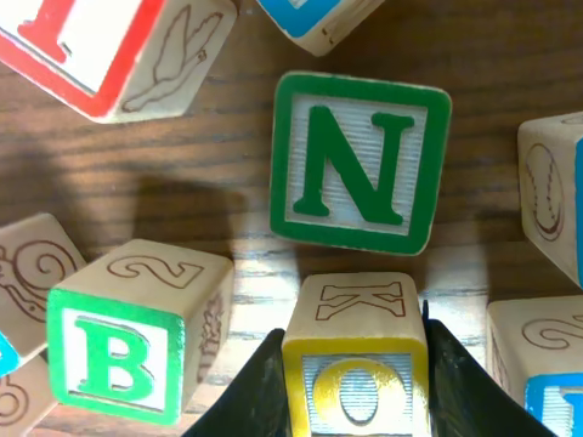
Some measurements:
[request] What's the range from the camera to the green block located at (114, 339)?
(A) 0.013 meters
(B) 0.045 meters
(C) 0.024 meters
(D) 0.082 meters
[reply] D
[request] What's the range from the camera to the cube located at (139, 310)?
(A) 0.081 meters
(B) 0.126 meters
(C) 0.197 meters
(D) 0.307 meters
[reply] A
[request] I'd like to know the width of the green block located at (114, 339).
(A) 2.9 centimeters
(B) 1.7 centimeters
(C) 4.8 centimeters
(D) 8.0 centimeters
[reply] A
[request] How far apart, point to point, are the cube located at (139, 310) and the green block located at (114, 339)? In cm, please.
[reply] 0.9 centimeters
